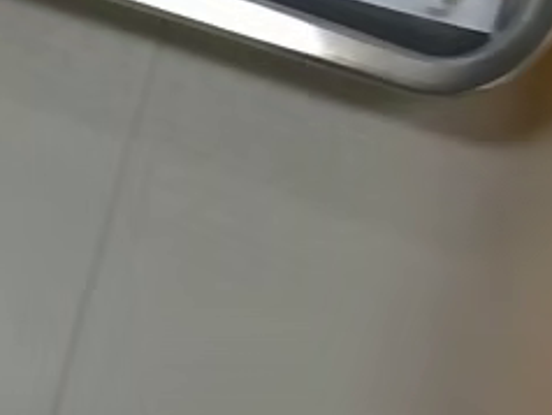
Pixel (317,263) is 0 mm above the table.
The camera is 302 mm above the table.
